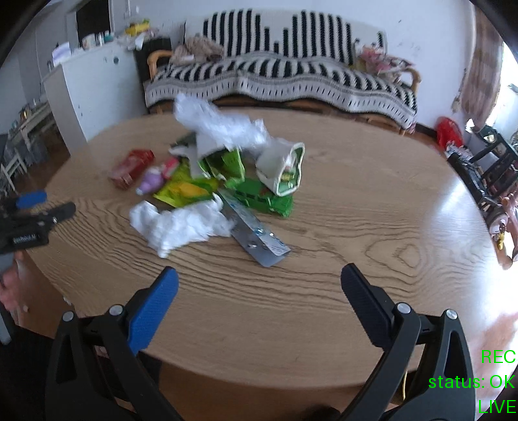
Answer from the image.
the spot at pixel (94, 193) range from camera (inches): 11.6
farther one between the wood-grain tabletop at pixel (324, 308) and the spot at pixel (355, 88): spot at pixel (355, 88)
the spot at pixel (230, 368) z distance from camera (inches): 5.6
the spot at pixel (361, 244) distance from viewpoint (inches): 8.8
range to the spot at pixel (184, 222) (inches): 8.4
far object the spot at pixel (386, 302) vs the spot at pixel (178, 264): spot at pixel (178, 264)
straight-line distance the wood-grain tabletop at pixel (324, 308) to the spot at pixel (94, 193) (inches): 17.1
